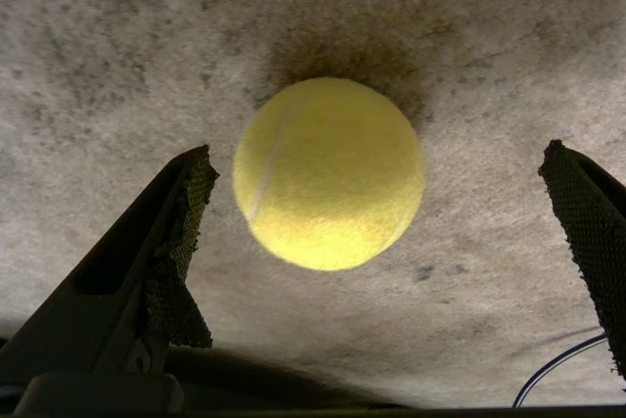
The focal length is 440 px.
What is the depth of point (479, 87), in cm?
15.9
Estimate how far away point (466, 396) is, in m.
0.538
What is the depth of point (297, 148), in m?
0.130
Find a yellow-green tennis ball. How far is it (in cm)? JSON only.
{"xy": [329, 157], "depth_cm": 12.8}
